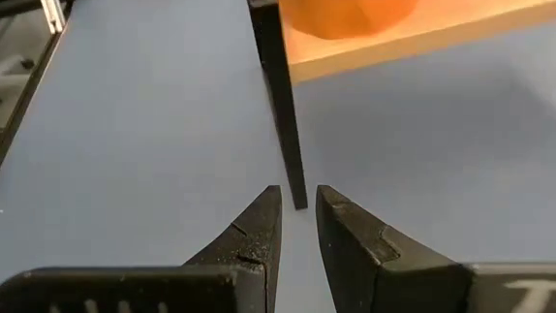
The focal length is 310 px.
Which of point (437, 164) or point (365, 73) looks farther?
point (365, 73)

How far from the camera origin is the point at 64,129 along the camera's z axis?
0.371 m

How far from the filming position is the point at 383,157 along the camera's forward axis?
0.278m

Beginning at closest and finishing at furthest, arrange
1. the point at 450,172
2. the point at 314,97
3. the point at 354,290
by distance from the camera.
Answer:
the point at 354,290
the point at 450,172
the point at 314,97

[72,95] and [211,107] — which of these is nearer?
[211,107]

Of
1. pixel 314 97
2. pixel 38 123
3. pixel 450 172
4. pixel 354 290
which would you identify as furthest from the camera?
pixel 38 123

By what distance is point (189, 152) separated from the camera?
318 millimetres

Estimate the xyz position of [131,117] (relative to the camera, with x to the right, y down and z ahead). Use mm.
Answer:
(-170, -45, 363)

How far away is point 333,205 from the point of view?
0.290 ft

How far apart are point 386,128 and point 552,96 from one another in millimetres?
154

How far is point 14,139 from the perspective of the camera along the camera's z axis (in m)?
0.376

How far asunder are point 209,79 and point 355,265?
0.342 metres

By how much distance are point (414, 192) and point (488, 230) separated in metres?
0.056

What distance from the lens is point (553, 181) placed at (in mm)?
241

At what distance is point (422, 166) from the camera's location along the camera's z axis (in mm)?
267

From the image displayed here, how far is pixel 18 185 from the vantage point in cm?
33.0

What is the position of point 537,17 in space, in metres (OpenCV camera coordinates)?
(0.138, -0.074, 0.165)

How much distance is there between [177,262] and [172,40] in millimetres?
324

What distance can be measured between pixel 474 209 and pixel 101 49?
0.515 meters

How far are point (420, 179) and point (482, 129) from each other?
0.261 feet

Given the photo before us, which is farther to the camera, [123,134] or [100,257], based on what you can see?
[123,134]

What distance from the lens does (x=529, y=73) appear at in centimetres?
30.6

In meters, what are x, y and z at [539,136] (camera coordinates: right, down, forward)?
(0.222, -0.017, 0.265)
